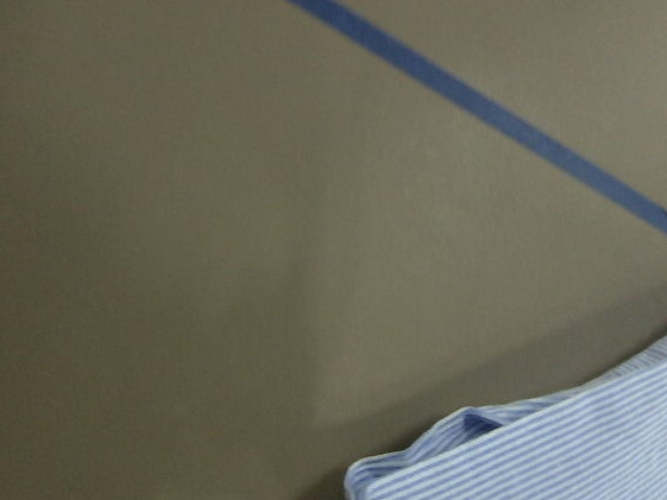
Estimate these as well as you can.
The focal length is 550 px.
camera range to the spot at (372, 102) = 19.8 centimetres
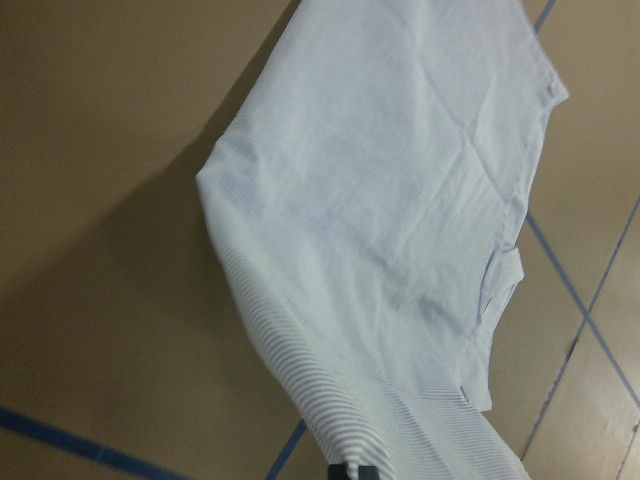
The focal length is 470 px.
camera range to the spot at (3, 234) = 24.5 centimetres
